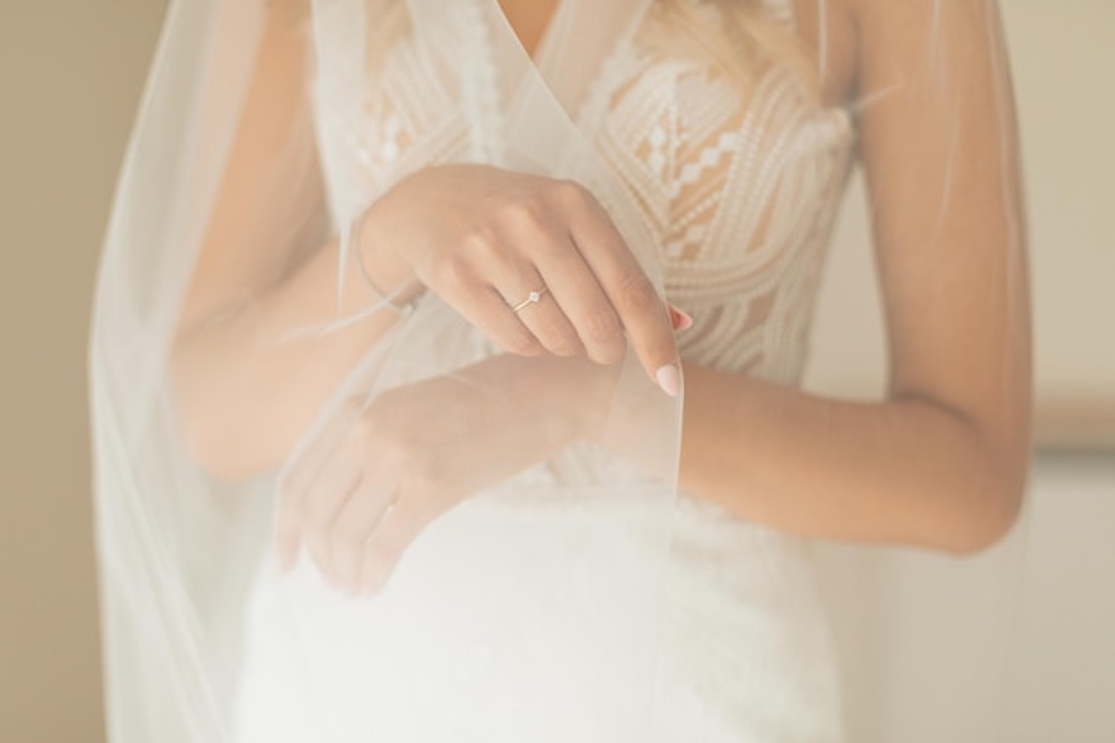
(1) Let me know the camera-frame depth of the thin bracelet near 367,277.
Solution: 94.0 cm
